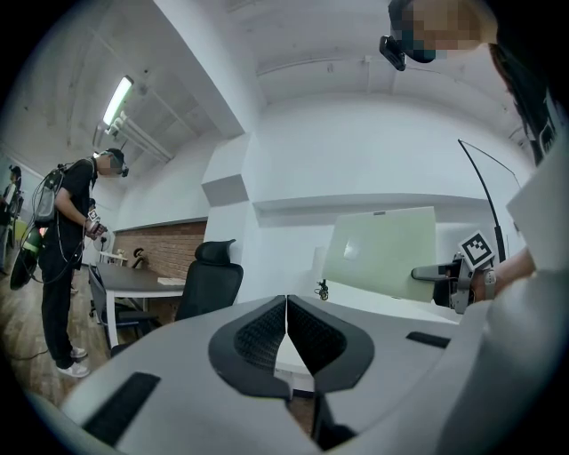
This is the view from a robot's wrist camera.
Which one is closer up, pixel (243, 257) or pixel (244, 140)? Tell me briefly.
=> I'd say pixel (243, 257).
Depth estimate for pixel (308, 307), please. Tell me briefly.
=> 8.5 centimetres, roughly.
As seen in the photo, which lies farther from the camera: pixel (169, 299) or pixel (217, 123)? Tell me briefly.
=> The more distant is pixel (169, 299).
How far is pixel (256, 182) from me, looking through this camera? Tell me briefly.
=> I'd estimate 104.0 centimetres.
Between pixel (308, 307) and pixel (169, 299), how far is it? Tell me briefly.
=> Close to 185.9 centimetres.
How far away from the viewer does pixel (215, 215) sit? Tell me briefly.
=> Looks like 103.7 centimetres.
